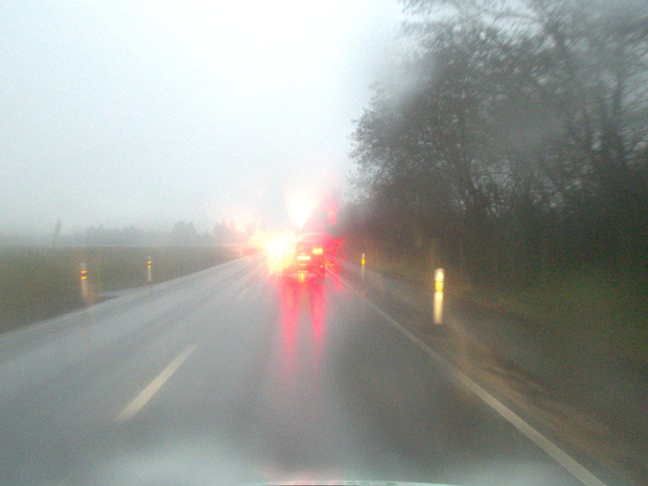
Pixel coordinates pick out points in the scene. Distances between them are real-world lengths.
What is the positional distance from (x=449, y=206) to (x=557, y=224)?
8304 millimetres

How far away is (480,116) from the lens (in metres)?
21.3

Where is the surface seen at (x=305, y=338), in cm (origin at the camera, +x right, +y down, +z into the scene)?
(-72, 352, 2521)

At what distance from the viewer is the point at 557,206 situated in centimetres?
2009

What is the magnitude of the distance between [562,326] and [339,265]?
42.5 feet

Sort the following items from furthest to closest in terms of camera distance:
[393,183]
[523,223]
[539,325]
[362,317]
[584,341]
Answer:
[393,183] > [362,317] > [523,223] > [539,325] > [584,341]

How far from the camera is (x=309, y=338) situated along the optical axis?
25.3m

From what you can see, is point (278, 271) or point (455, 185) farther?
point (455, 185)

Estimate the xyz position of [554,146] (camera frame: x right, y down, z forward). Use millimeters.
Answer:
(6810, -2716, 19470)

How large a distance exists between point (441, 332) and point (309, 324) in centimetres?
1327

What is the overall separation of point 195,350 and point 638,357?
22.2 ft

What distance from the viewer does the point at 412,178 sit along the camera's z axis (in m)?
27.4

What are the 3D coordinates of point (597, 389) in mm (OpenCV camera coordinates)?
(3295, 1687, 7954)

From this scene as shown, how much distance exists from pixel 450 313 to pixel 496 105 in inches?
614

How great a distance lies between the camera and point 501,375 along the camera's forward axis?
26.6 ft

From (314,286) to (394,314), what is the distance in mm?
12120

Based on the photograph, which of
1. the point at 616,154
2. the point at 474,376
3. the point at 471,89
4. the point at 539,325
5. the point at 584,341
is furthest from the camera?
the point at 471,89

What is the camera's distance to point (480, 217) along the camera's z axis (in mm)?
29936

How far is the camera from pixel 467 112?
21.1m

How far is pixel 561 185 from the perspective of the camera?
20.8m

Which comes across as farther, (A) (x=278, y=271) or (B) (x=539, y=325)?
(A) (x=278, y=271)

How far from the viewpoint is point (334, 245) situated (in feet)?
84.1

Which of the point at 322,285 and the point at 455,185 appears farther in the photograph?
the point at 455,185
